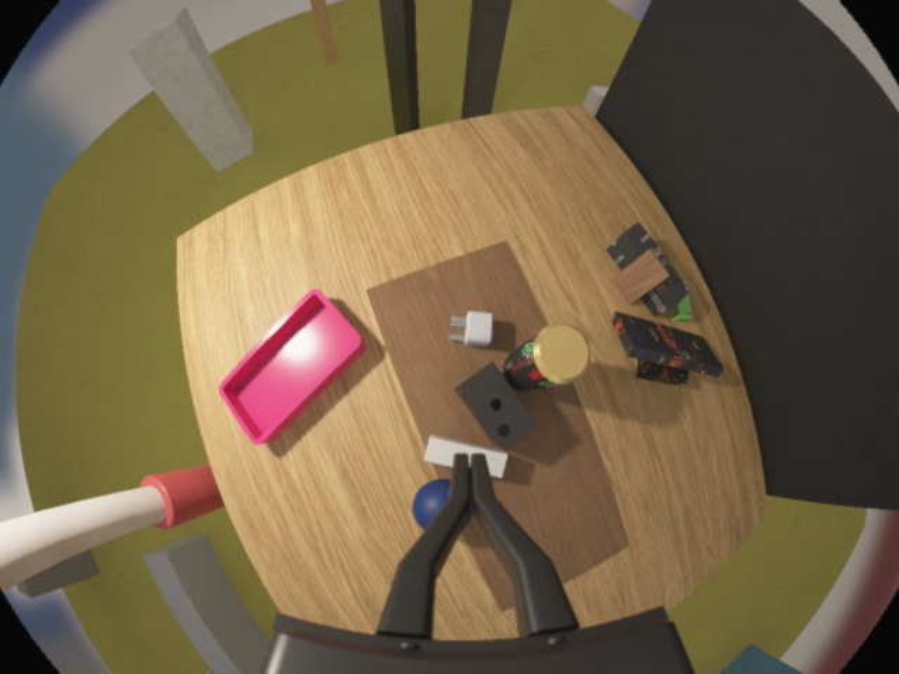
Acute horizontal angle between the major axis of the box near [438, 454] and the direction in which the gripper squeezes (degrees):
12
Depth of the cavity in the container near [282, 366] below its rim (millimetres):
27
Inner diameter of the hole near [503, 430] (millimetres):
13
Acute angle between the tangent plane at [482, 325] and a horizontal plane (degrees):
0
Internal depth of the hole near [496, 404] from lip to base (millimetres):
23
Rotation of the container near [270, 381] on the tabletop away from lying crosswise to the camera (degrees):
45
